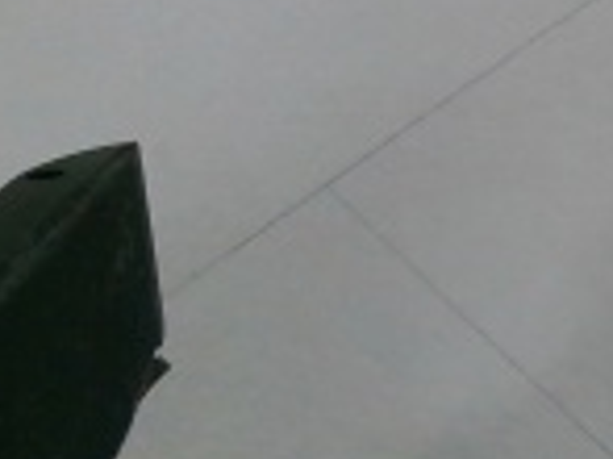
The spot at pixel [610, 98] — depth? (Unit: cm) 18.3
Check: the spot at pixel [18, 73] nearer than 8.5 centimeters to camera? no
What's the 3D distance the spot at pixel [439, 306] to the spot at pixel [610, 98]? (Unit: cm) 6.1
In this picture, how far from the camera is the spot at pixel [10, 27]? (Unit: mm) 218
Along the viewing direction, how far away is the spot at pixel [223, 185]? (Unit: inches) 7.2
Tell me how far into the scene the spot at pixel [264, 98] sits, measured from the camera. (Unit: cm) 19.6
